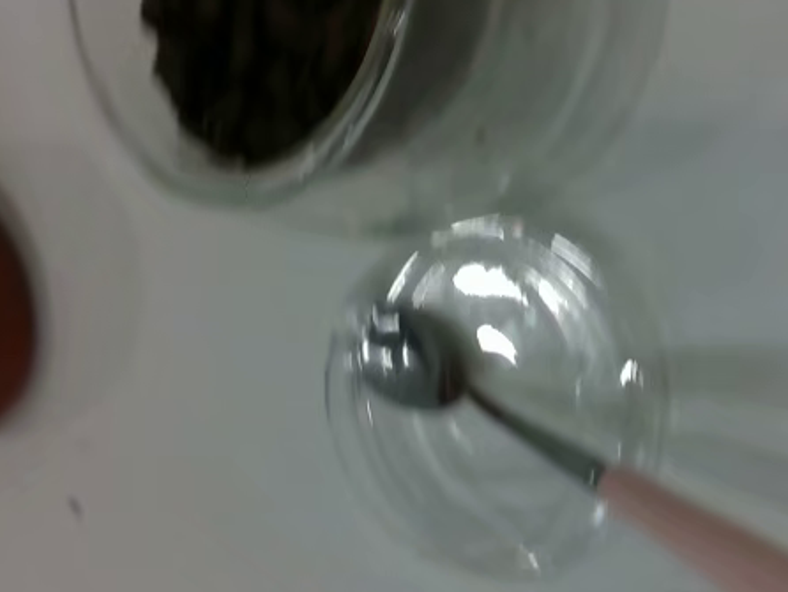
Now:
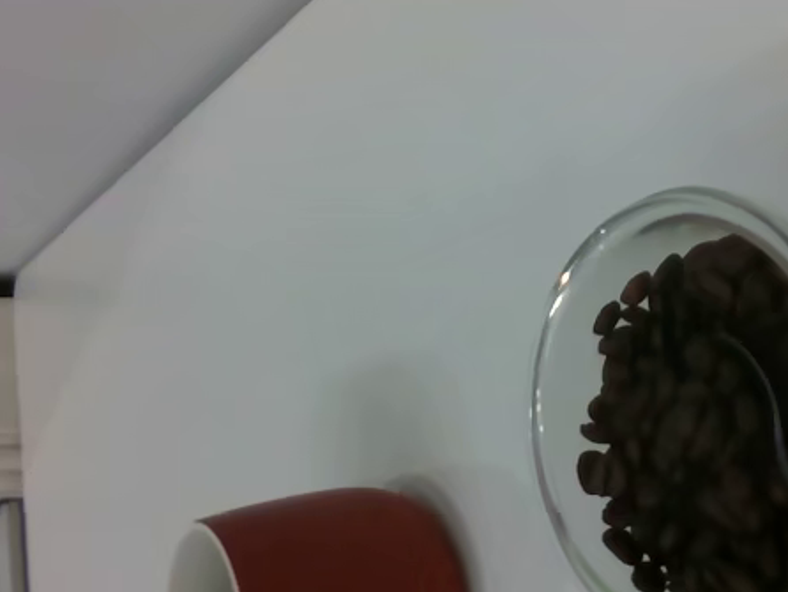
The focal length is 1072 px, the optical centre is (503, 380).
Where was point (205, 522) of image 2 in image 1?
out of view
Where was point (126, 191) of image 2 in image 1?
out of view
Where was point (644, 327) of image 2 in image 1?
out of view
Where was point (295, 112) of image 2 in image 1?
out of view
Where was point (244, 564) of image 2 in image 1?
out of view
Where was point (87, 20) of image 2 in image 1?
out of view
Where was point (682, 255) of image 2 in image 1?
out of view
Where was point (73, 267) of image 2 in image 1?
out of view
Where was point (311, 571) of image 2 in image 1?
out of view
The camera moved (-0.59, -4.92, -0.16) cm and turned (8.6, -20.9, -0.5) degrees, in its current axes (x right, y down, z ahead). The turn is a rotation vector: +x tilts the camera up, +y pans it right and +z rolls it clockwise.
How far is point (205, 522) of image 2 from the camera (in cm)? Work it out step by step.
Match in image 1: out of view, so can't triangulate
Depth ~ 36.7 cm
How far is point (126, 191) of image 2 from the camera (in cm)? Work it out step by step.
Match in image 1: out of view, so can't triangulate
Depth ~ 69.1 cm
